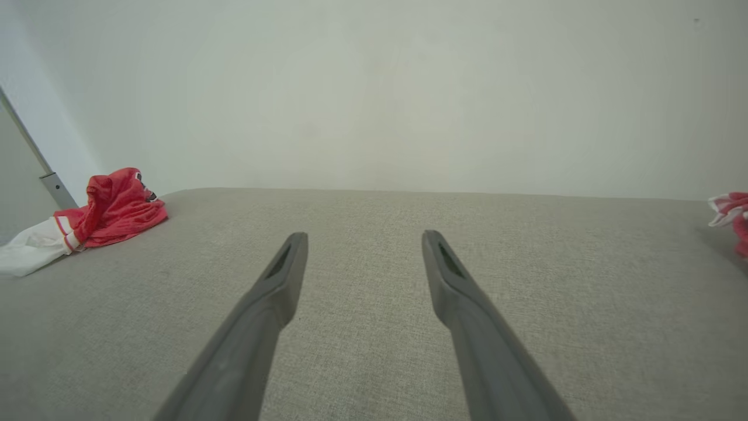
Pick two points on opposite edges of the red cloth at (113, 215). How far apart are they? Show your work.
Physical size ≈ 8.9 cm
Endpoints: (89, 183), (131, 237)
Size in pixels = √((131 - 89)² + (237 - 183)²) = 68 px
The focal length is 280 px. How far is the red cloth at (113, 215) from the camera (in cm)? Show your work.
Depth = focal length · physical size / size in pixels = 280 · 8.9 / 68 = 36.6 cm
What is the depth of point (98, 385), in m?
0.210
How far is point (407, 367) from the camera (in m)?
0.187
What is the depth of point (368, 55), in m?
0.519
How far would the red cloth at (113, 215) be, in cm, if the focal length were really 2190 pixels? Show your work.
Depth = focal length · physical size / size in pixels = 2190 · 8.9 / 68 = 286.6 cm
